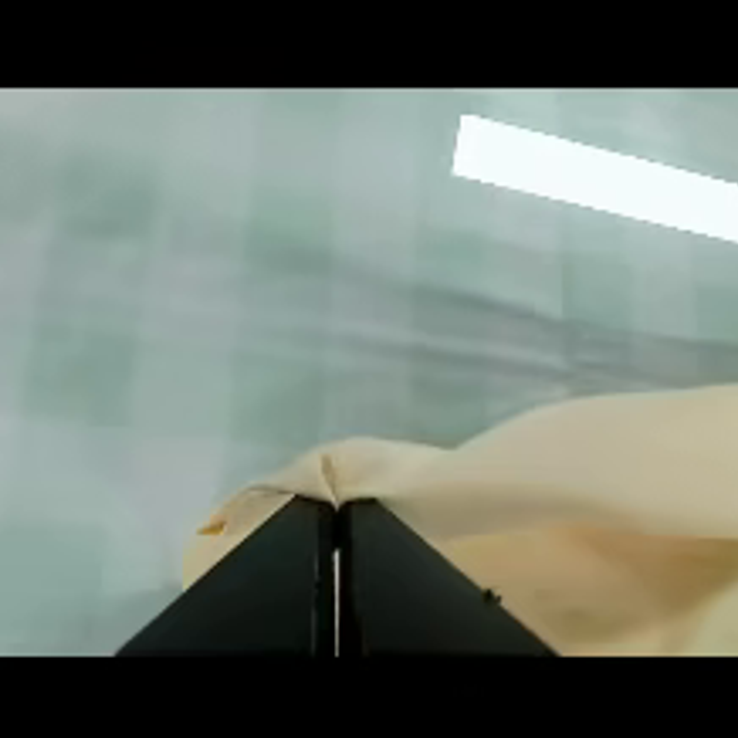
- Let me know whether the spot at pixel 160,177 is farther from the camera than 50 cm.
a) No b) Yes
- a
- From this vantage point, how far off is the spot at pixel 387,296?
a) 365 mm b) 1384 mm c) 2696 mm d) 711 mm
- a
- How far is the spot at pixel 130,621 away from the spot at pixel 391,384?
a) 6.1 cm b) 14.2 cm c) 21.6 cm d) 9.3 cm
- b
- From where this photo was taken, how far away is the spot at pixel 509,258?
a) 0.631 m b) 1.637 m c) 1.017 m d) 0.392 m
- d
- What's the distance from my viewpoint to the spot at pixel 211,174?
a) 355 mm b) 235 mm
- a
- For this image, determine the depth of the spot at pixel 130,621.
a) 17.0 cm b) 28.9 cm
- b
